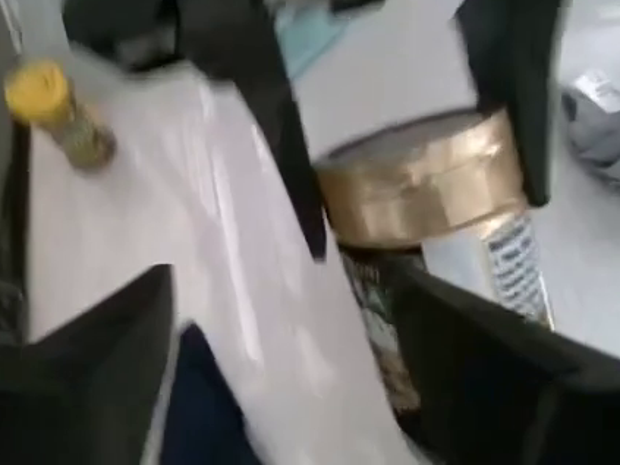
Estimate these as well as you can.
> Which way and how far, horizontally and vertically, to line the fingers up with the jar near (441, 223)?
Just 4.2 cm to the right and 0.7 cm up.
